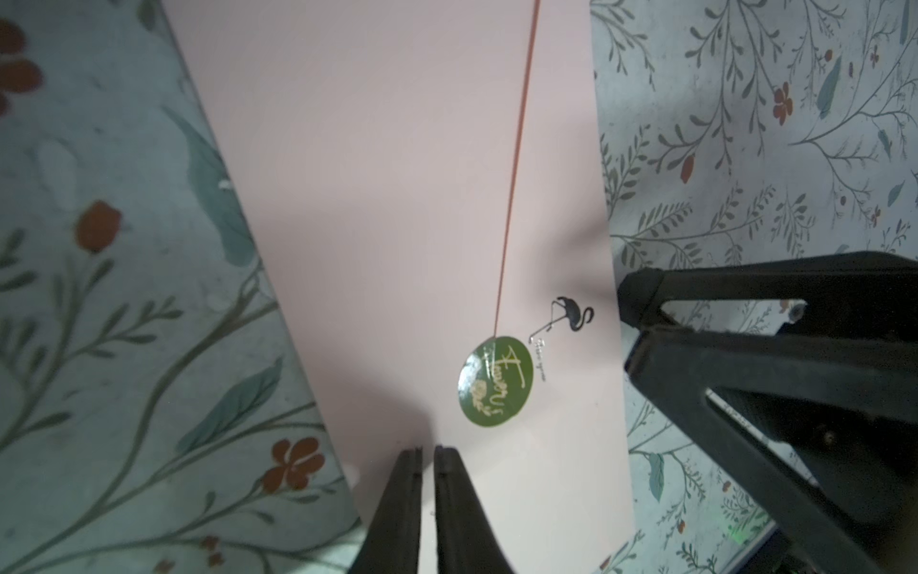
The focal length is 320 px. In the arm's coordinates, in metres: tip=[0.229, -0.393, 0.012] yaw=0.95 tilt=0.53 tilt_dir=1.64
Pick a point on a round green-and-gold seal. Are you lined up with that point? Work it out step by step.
Round green-and-gold seal: at (497, 380)
Spot straight below the gripper: (435, 462)
Offset right in the image: about 0.020 m
Offset up in the image: about 0.022 m
Image right, in the arm's axes = (cos(yaw), sin(yaw)) = (cos(0.95), sin(0.95)) = (0.582, 0.813)
Image up, in the arm's axes = (-sin(yaw), cos(yaw)) = (-0.813, 0.582)
Move = offset right * image right + offset up * image up = 0.020 * (0.582, 0.813) + 0.022 * (-0.813, 0.582) = (-0.006, 0.029) m
Goal = tip + move = (0.229, -0.393) + (-0.006, 0.029) = (0.223, -0.364) m
Length of the move = sqrt((-0.006)^2 + 0.029^2) = 0.030 m
Lined up (within 0.02 m)? 0.030 >= 0.02, so no
